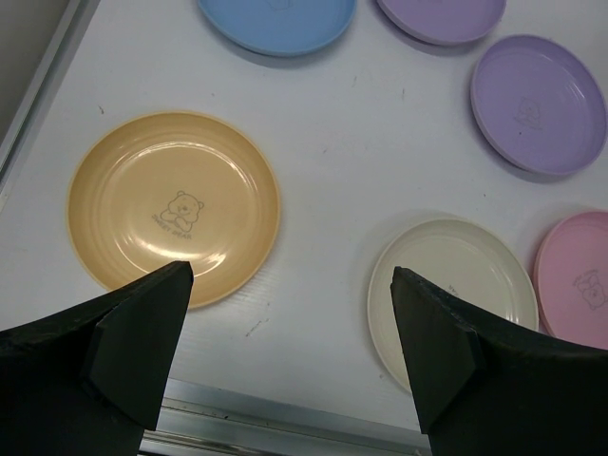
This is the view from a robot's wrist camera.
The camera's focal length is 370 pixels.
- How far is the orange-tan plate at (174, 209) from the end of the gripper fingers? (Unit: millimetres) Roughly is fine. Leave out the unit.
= 261
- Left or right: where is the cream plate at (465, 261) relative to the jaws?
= right
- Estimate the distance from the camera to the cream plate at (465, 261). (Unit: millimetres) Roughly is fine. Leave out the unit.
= 428
